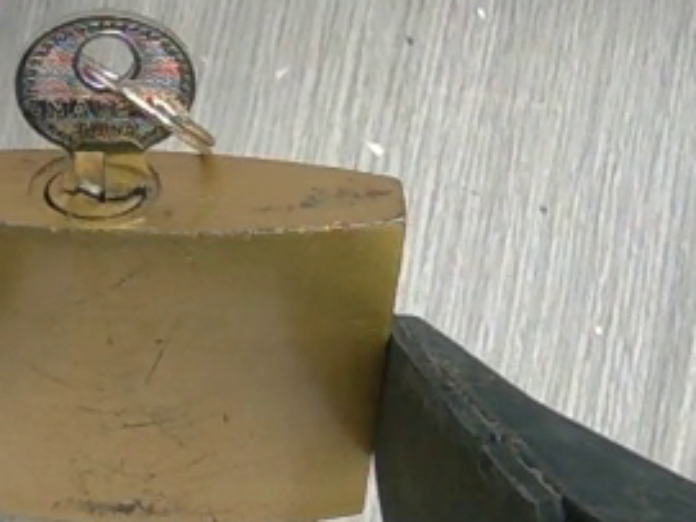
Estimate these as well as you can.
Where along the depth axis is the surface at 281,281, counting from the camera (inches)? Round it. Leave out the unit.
5
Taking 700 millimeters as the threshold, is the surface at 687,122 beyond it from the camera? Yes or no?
no
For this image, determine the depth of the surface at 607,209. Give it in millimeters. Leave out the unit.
325
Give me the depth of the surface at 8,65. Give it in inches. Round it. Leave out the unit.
11
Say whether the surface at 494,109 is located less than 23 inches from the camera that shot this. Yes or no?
yes
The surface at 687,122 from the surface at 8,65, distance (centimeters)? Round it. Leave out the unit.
19
